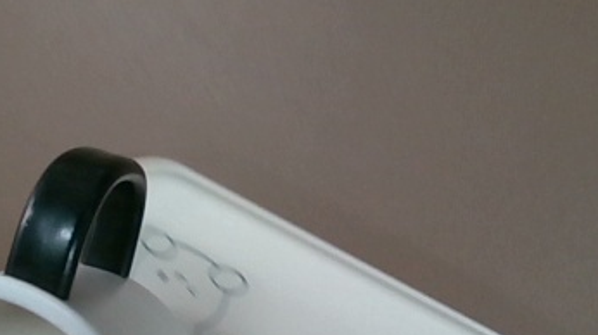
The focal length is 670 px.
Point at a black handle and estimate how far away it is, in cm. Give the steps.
Position in the image: (83, 211)
Opposite edges: (59, 296), (103, 152)
Apparent size = sqrt((103 - 59)^2 + (296 - 152)^2) = 151 px
True size: about 3.4 cm
Depth = focal length * true size / apparent size = 670 * 3.4 / 151 = 15.1 cm
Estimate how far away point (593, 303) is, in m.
0.350
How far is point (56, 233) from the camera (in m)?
0.140
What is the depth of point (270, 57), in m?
0.342
